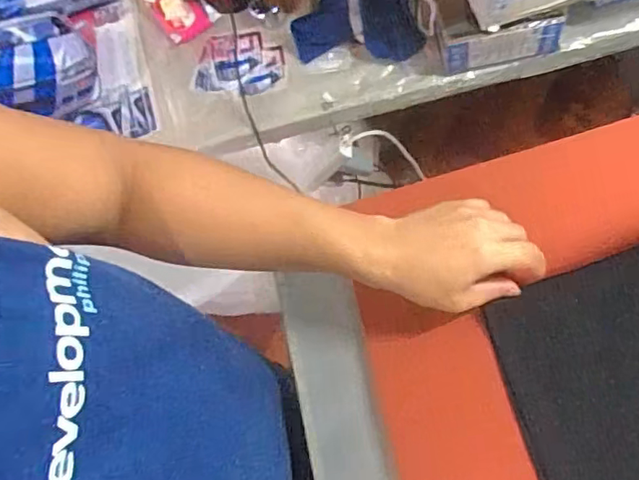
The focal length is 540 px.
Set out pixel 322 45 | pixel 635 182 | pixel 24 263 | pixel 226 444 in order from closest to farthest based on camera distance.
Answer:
pixel 24 263 → pixel 226 444 → pixel 635 182 → pixel 322 45

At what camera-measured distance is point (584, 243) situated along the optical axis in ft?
1.609

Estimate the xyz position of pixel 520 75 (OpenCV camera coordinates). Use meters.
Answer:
(0.282, -0.231, 0.695)

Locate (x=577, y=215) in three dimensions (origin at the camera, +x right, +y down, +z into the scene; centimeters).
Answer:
(25.4, -2.3, 48.9)

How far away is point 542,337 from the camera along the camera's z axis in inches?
20.35

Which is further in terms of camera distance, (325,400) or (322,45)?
(322,45)

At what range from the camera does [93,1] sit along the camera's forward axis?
85.2 cm

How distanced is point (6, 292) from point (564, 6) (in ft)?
2.026

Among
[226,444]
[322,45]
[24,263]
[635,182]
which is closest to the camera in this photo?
[24,263]

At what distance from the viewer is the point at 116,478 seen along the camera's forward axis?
11.55 inches

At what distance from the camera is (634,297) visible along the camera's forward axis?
480 millimetres

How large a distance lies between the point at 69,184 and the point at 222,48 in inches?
18.92

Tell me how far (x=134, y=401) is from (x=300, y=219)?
6.30 inches

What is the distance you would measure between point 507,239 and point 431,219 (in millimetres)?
64

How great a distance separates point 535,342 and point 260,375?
10.36 inches

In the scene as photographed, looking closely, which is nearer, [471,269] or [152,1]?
[471,269]

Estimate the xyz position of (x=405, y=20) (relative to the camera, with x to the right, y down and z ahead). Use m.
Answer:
(0.118, -0.302, 0.699)

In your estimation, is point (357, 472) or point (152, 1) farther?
point (152, 1)

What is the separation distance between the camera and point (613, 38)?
65.3cm

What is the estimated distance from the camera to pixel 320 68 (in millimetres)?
735

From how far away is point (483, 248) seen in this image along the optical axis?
15.74 inches

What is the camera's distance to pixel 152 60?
0.804 metres
